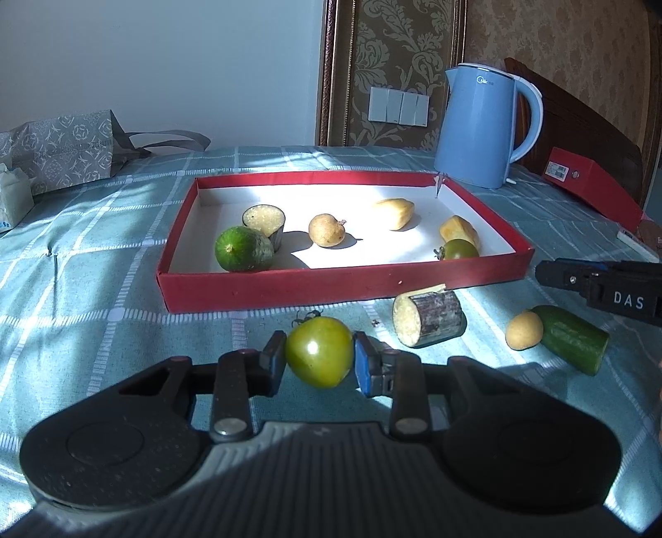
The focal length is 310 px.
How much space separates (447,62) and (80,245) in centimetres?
90.4

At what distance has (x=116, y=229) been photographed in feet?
0.935

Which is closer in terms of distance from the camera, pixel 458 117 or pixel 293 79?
pixel 458 117

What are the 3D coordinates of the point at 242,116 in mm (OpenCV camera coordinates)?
(-190, -351, 665)

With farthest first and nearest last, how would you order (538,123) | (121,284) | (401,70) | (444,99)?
(444,99) → (401,70) → (538,123) → (121,284)

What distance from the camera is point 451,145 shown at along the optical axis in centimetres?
51.9

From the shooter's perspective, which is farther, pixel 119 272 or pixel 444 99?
pixel 444 99

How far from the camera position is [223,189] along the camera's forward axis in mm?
335

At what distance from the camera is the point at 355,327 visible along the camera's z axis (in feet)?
0.650

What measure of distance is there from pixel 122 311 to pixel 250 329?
96 mm

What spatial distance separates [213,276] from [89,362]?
0.330 feet

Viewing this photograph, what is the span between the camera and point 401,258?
27.1 cm

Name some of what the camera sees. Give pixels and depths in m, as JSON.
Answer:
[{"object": "round green tomato", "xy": [319, 352], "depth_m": 0.131}, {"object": "shallow red cardboard tray", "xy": [347, 285], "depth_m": 0.205}]

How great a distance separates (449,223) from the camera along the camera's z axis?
285mm

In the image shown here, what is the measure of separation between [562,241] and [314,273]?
1.294 feet

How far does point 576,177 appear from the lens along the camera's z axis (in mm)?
523

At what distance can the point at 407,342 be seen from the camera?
0.184 m

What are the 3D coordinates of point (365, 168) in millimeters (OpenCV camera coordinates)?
(75, -161, 510)
